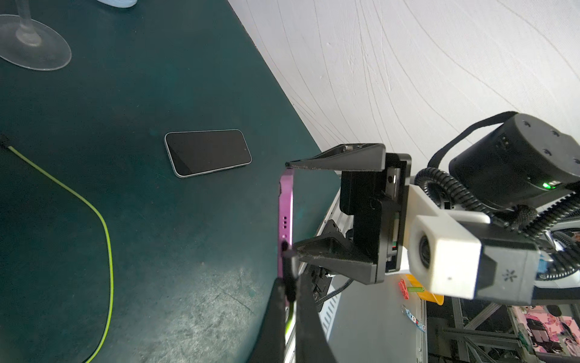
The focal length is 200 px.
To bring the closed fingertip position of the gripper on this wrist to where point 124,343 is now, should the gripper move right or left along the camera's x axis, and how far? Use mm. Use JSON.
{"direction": "left", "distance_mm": 174}

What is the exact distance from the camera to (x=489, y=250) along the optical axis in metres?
0.10

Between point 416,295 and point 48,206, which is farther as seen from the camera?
point 416,295

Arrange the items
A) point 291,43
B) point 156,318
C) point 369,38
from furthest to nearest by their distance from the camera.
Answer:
point 291,43
point 369,38
point 156,318

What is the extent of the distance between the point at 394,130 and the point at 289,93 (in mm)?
326

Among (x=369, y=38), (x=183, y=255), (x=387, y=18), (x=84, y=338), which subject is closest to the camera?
(x=84, y=338)

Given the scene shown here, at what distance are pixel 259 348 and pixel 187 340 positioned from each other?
26.8 cm

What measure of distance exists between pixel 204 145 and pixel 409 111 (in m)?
0.50

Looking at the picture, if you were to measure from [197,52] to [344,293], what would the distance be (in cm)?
59.7

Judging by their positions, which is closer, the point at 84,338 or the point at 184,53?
the point at 84,338

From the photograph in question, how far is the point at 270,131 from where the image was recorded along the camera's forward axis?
0.49m

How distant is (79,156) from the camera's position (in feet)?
0.79

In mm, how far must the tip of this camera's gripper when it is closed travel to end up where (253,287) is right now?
274

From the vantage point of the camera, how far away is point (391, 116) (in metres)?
0.54

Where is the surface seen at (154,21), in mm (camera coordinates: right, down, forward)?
(-243, -264, 373)

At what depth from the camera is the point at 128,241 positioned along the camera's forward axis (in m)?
0.25

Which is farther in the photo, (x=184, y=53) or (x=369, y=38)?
(x=369, y=38)

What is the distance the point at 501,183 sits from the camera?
159 mm

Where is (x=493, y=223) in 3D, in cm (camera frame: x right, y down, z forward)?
(12.7, 2.8, 12.4)

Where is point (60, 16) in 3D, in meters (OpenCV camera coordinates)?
(-0.307, -0.201, 0.275)

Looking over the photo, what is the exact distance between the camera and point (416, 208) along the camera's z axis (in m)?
0.16

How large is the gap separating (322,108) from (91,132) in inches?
20.60

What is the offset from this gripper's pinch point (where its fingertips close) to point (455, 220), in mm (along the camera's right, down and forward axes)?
(107, -24, 33)

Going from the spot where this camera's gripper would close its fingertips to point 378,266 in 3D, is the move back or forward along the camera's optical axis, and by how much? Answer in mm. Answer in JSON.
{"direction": "forward", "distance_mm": 89}

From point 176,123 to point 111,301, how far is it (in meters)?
0.24

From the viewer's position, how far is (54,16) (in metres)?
0.27

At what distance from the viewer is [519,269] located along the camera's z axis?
10.2cm
